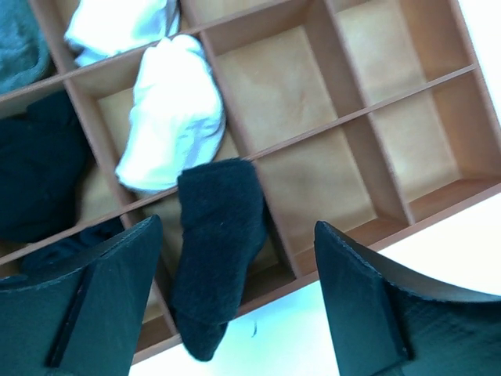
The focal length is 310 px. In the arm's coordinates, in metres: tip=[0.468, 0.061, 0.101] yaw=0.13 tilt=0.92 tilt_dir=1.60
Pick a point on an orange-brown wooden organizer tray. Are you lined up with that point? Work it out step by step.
Orange-brown wooden organizer tray: pixel (362, 117)
Going straight down, the gripper lands at: (233, 222)
Gap right in the image ≈ 0.088 m
Gap up in the image ≈ 0.069 m
Image right, in the arm's axes = (cos(yaw), sin(yaw)) = (cos(0.13), sin(0.13)) = (0.992, 0.130)
Image up, in the arm's axes = (-sin(yaw), cos(yaw)) = (-0.130, 0.992)
Move = gap right × image right + gap up × image up = 0.088 × (0.992, 0.130) + 0.069 × (-0.130, 0.992) = (0.078, 0.080) m
New position = tip + move = (0.468, 0.061) + (0.078, 0.080) = (0.546, 0.141) m
Length of the move = √(0.078² + 0.080²) = 0.112 m
Lined up (within 0.02 m)? 0.112 ≥ 0.02, so no
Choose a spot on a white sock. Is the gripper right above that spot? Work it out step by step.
White sock: pixel (178, 119)
Going straight down, the gripper lands at: (233, 222)
Gap right in the image ≈ -0.033 m
Gap up in the image ≈ 0.061 m
Image right, in the arm's axes = (cos(yaw), sin(yaw)) = (cos(0.13), sin(0.13)) = (0.992, 0.130)
Image up, in the arm's axes = (-sin(yaw), cos(yaw)) = (-0.130, 0.992)
Move = gap right × image right + gap up × image up = -0.033 × (0.992, 0.130) + 0.061 × (-0.130, 0.992) = (-0.041, 0.056) m
New position = tip + move = (0.468, 0.061) + (-0.041, 0.056) = (0.427, 0.117) m
Length of the move = √((-0.041)² + 0.056²) = 0.069 m
Lined up (within 0.02 m)? 0.069 ≥ 0.02, so no
